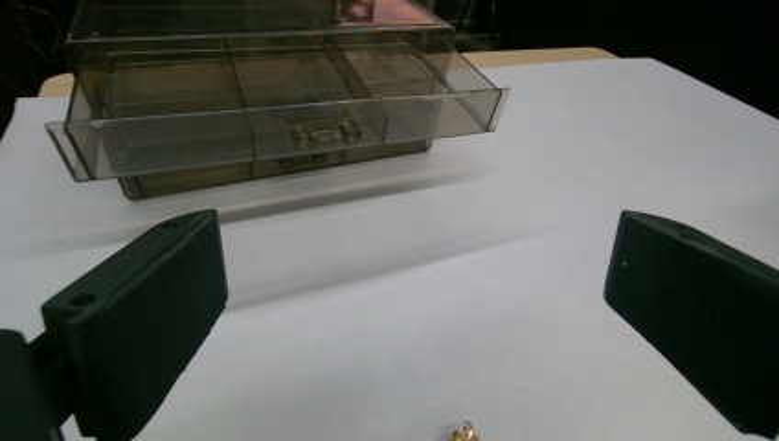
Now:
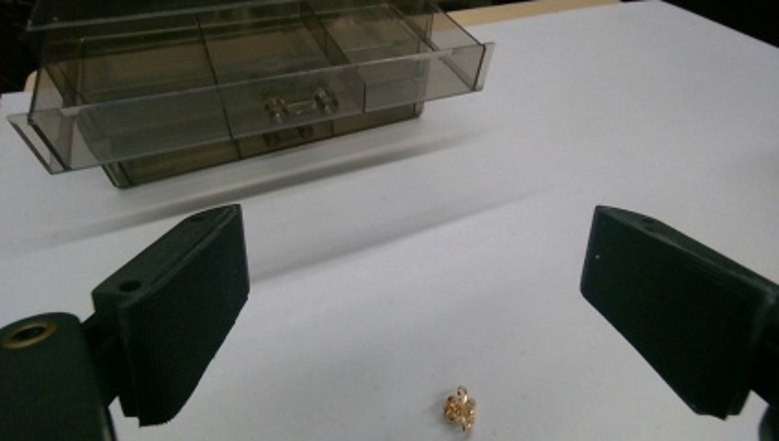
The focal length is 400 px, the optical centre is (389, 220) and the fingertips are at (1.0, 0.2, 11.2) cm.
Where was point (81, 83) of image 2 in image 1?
[108, 96]
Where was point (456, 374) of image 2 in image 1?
[460, 408]
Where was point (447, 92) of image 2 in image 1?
[461, 131]
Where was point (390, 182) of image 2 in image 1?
[398, 213]
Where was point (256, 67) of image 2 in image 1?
[279, 92]
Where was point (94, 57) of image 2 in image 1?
[118, 71]
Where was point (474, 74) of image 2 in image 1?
[489, 116]
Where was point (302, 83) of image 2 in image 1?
[326, 112]
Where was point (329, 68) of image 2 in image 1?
[354, 101]
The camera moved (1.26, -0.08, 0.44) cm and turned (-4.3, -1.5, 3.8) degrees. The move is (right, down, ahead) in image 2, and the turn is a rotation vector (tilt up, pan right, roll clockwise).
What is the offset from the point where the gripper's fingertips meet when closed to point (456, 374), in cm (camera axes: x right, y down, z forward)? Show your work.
In image 1: (460, 408)
Lens distortion: small
With the camera's turn undone = (460, 408) rotated by (4.3, 1.5, -3.8) degrees = (480, 368)
Parallax in x = 480 - 456 = 24 px
Pixels from centre = 480 - 389 = 91 px
Depth = (focal length * move right - pixels from centre * move ahead) / parallax = (400 * 1.26 - 91 * 0.44) / 24 = (504 - 40.04) / 24 = 463.96 / 24 = 19.3 cm
Right of the camera = (x - centre x) * depth / focal length = (456 - 389) * 19.3 / 400 = 3.2 cm
Down from the camera = (y - centre y) * depth / focal length = (374 - 220) * 19.3 / 400 = 7.4 cm
From the fingertips = (right, down, depth) - fingertips = (3.2, 7.4, 19.3) - (1.0, 0.2, 11.2) = (2.2, 7.2, 8.1) cm
Would closing now pinch that exact spot? no
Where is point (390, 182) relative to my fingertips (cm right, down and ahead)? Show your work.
In image 1: (398, 213)
Lens distortion: small
With the camera's turn undone = (398, 213) rotated by (4.3, 1.5, -3.8) degrees = (407, 182)
Parallax in x = 407 - 390 = 17 px
Pixels from centre = 407 - 389 = 18 px
Depth = (focal length * move right - pixels from centre * move ahead) / parallax = (400 * 1.26 - 18 * 0.44) / 17 = (504 - 7.92) / 17 = 496.08 / 17 = 29.2 cm
Right of the camera = (x - centre x) * depth / focal length = (390 - 389) * 29.2 / 400 = 0.1 cm
Down from the camera = (y - centre y) * depth / focal length = (182 - 220) * 29.2 / 400 = -2.8 cm
From the fingertips = (right, down, depth) - fingertips = (0.1, -2.8, 29.2) - (1.0, 0.2, 11.2) = (-0.9, -3.0, 18.0) cm
Would closing now pinch that exact spot? no
